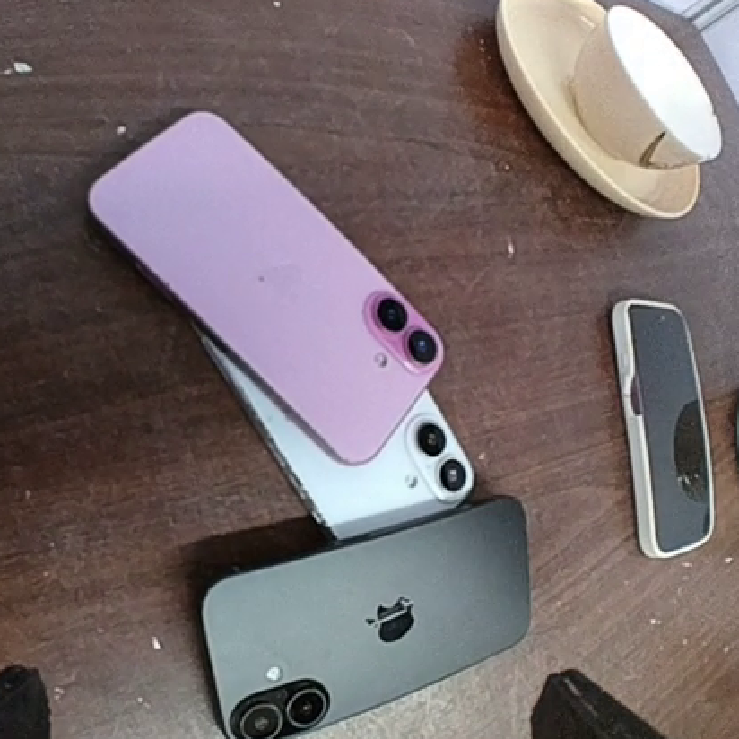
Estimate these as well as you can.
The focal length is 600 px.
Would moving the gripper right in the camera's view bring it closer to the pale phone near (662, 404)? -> yes
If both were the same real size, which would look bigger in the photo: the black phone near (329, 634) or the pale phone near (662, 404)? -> the black phone
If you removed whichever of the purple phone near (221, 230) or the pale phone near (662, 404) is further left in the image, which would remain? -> the pale phone
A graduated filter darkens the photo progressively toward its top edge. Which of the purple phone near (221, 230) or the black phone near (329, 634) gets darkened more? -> the purple phone
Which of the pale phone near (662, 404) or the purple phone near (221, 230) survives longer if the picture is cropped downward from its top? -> the pale phone
